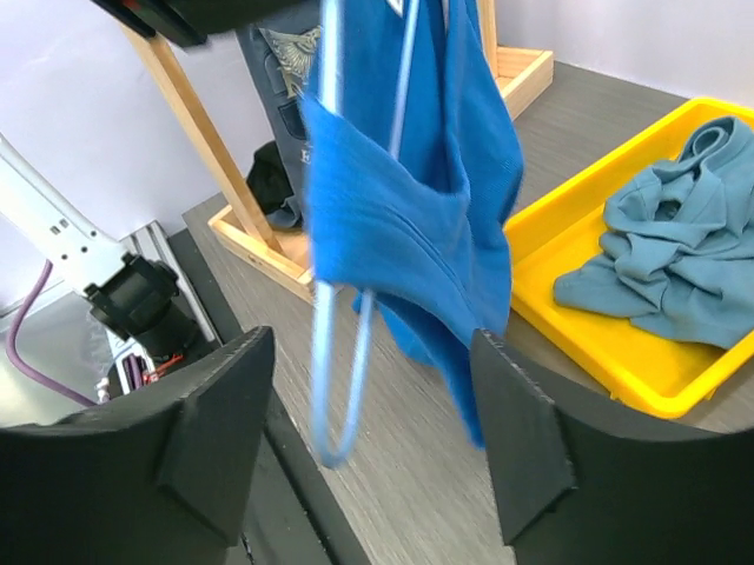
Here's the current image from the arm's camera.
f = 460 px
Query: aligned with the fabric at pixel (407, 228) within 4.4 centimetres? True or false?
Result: True.
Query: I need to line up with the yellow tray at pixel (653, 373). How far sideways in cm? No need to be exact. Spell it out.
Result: Twenty-five centimetres right.
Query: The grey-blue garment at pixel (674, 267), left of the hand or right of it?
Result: Right.
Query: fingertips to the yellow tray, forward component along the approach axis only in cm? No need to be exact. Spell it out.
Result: Twelve centimetres.
